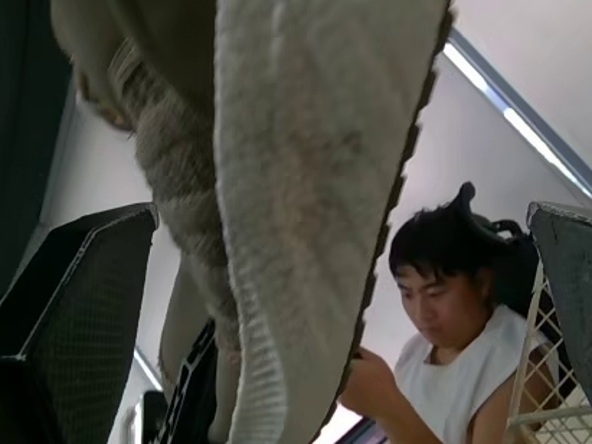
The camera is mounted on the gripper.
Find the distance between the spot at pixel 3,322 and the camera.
0.067 m
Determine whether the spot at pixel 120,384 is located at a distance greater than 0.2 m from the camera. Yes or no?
no
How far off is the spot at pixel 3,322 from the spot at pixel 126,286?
0.023 m
